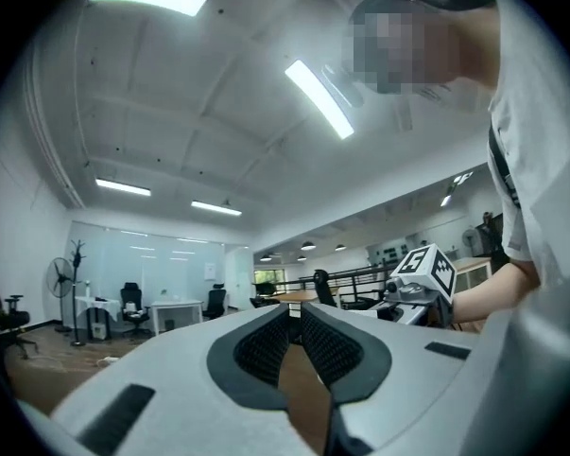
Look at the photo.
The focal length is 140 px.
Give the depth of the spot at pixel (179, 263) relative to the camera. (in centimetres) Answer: 314.8 centimetres
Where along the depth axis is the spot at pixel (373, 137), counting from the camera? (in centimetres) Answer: 244.1 centimetres
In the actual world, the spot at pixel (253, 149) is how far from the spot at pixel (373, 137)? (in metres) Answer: 2.526 metres
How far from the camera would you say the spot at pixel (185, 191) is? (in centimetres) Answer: 351.0 centimetres
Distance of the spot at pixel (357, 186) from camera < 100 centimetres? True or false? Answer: False
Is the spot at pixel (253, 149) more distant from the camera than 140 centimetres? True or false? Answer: True
